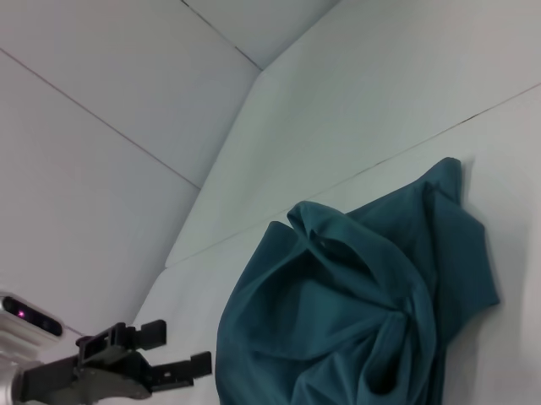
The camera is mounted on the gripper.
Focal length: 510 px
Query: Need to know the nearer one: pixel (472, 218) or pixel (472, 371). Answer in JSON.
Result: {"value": "pixel (472, 371)"}
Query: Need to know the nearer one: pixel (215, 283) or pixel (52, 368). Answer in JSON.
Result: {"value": "pixel (52, 368)"}
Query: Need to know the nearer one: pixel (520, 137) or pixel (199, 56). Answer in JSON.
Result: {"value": "pixel (520, 137)"}
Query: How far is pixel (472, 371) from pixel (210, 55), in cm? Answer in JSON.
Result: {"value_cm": 105.1}
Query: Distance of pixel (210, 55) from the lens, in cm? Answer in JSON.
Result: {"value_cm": 122.2}
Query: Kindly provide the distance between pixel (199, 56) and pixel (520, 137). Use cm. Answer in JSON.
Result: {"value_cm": 92.9}
